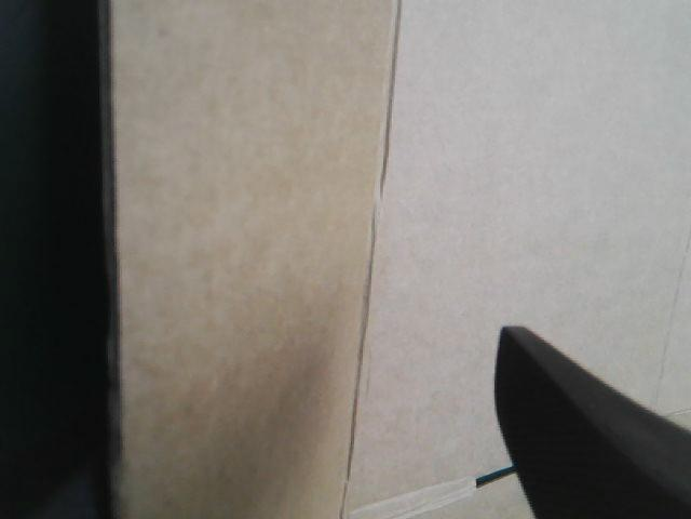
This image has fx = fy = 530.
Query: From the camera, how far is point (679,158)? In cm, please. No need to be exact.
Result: 23 centimetres
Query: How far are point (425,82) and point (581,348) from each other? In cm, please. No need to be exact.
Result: 14 centimetres
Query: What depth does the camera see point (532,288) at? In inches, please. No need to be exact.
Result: 8 inches
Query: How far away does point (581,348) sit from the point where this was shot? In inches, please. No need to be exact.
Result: 9 inches
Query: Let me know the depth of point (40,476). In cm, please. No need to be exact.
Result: 7 centimetres
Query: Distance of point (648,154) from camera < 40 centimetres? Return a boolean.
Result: true
